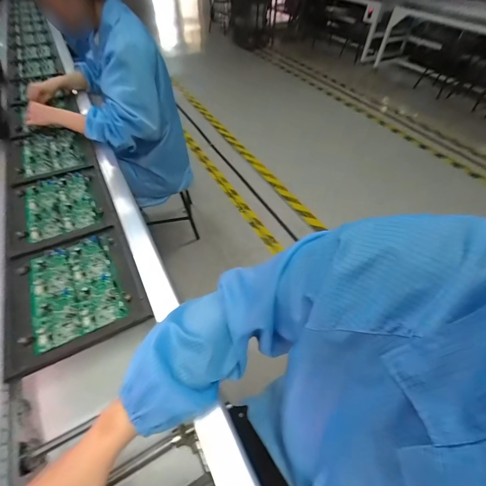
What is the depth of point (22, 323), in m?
0.511
